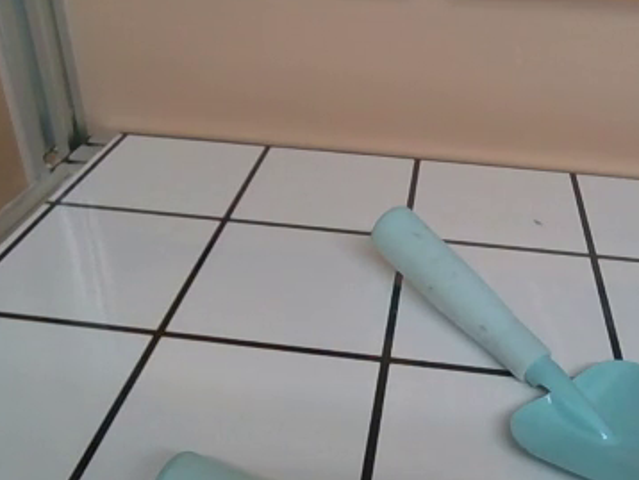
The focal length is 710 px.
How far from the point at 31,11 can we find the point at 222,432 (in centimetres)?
34.6

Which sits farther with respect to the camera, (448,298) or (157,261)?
(157,261)

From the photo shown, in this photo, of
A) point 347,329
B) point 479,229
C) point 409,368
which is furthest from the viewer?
point 479,229

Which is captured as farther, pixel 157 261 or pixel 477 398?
pixel 157 261

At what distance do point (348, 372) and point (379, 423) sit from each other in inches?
1.22

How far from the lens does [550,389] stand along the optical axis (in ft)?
0.875

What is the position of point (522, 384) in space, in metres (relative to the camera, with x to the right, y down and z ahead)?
(0.082, 0.059, 0.280)

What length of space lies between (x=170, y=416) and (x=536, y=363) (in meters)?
0.144

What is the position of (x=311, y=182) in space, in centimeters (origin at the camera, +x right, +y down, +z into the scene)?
(-0.4, -3.4, 43.3)

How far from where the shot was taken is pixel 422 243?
32.0cm

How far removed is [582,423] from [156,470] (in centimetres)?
15.5

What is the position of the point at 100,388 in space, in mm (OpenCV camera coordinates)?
(-86, 59, 283)

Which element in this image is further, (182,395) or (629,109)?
(629,109)

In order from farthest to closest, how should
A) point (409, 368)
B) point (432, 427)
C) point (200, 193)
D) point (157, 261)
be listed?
point (200, 193), point (157, 261), point (409, 368), point (432, 427)

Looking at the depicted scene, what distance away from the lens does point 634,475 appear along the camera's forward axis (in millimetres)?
234

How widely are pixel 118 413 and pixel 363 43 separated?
0.981 feet

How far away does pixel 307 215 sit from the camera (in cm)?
40.1

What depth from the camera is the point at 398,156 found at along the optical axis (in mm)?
508

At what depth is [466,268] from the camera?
0.312m

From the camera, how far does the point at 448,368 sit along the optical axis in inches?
11.45

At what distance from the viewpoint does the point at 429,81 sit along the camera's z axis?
1.560 feet

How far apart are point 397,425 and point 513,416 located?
43 millimetres

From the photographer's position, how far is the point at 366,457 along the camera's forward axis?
9.88 inches
